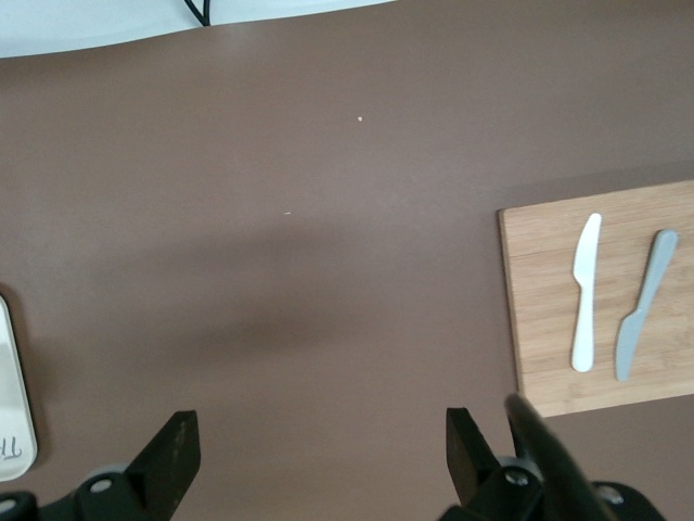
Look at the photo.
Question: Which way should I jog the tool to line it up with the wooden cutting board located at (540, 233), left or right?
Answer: Right.

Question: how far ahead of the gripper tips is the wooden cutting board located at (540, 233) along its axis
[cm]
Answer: Approximately 29.6 centimeters.

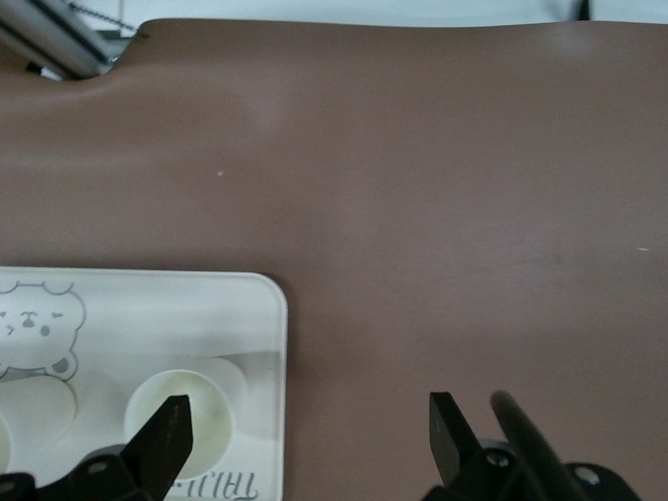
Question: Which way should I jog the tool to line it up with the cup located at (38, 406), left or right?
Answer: Left.

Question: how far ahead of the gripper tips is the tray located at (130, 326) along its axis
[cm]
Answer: Approximately 19.6 centimeters.

